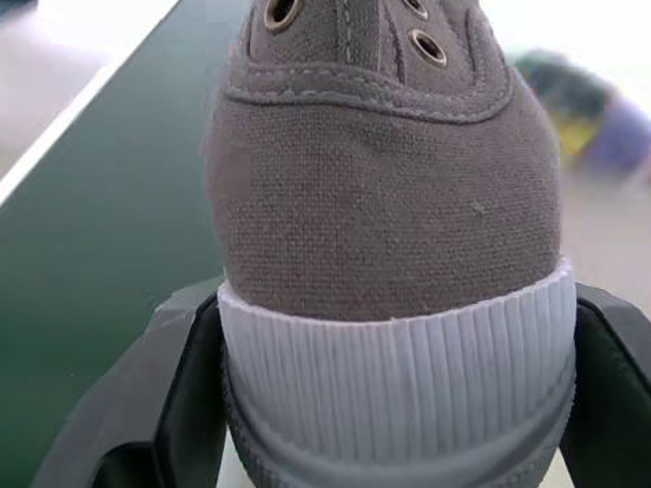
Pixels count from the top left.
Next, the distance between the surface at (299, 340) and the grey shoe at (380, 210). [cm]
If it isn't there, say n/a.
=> ~1.9cm
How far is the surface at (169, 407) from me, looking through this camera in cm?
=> ~6.5cm
